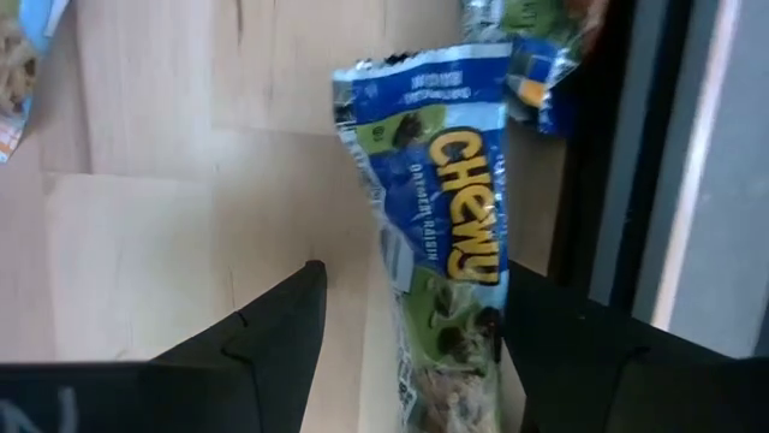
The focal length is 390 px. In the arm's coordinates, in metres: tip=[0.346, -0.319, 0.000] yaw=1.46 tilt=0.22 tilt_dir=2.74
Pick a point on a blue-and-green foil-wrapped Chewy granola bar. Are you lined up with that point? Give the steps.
Blue-and-green foil-wrapped Chewy granola bar: pixel (447, 253)
Where the gripper would land: (420, 280)
Offset right in the picture ≈ 0.003 m
Offset up in the picture ≈ 0.013 m
Picture right, in the arm's axes = (cos(yaw), sin(yaw)) = (cos(1.46), sin(1.46)) = (0.111, 0.994)
Picture up, in the arm's axes = (-sin(yaw), cos(yaw)) = (-0.994, 0.111)
Move = offset right × picture right + offset up × picture up = 0.003 × (0.111, 0.994) + 0.013 × (-0.994, 0.111) = (-0.013, 0.004) m
New position = tip + move = (0.346, -0.319) + (-0.013, 0.004) = (0.333, -0.315) m
Length of the move = √((-0.013)² + 0.004²) = 0.014 m
Lined up (within 0.02 m)? 0.014 < 0.02, so yes
